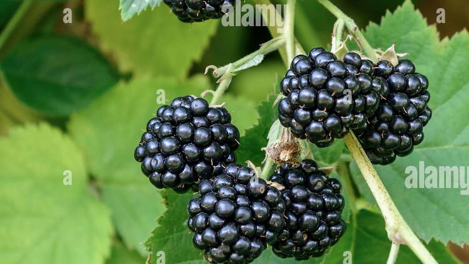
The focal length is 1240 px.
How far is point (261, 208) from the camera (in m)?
0.236
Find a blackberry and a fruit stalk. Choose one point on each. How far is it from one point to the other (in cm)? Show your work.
Blackberry: pixel (396, 113), depth ≈ 24.6 cm
Fruit stalk: pixel (417, 245), depth ≈ 23.9 cm
Offset in the image plane ≈ 2.5 cm
Depth offset = 24.6 - 23.9 = 0.7 cm
Straight-line distance = √(offset in the image plane² + depth offset²) = √(2.5² + 0.7²) = 2.6 cm
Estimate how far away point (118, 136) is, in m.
0.353
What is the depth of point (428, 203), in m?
0.281
